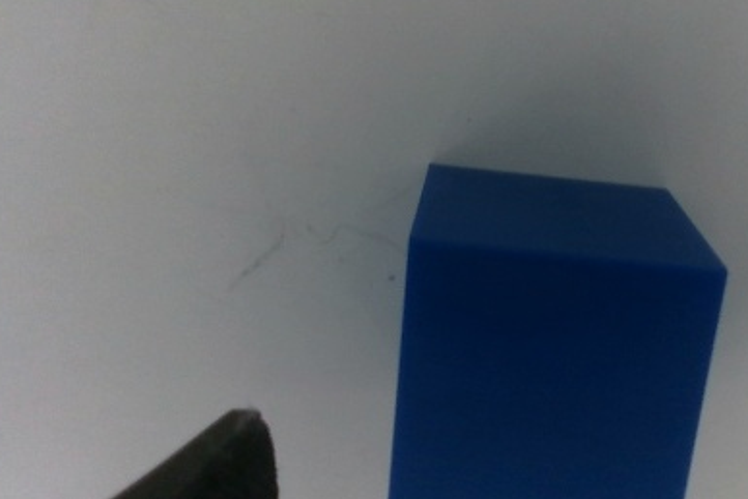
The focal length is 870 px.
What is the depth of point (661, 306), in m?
0.14
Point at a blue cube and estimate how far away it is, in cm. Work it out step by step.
Pixel: (553, 349)
Edge pixels: (402, 339), (708, 365)
Size in the image = √((708 - 402)² + (365 - 339)²) = 307 px
Real size ≈ 4.9 cm
Distance from the camera = focal length × real size / size in the image = 870 × 4.9 / 307 = 13.9 cm
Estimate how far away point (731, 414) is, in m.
0.20
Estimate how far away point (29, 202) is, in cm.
18.2
